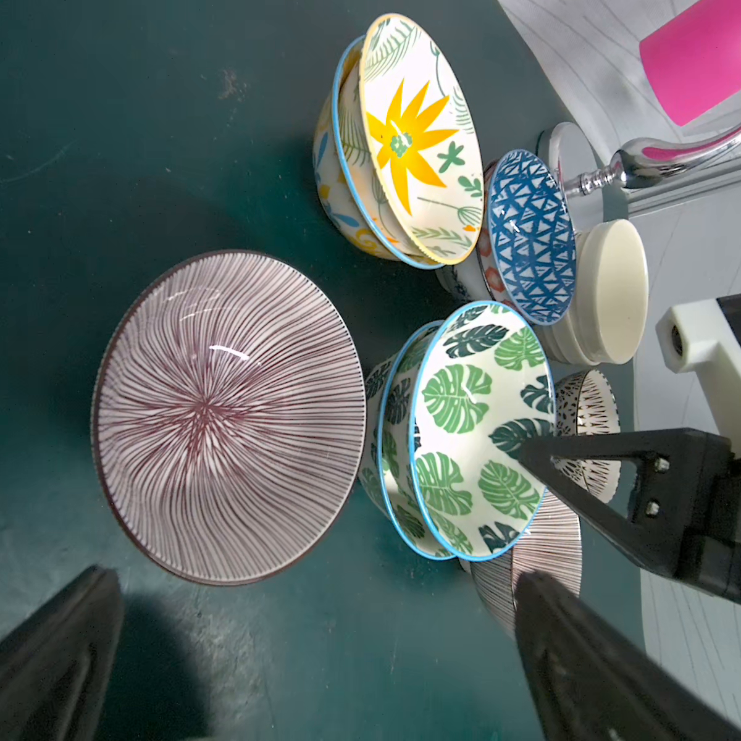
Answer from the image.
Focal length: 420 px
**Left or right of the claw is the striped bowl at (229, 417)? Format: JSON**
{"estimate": "left"}

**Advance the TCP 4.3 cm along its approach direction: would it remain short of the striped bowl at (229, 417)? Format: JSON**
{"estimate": true}

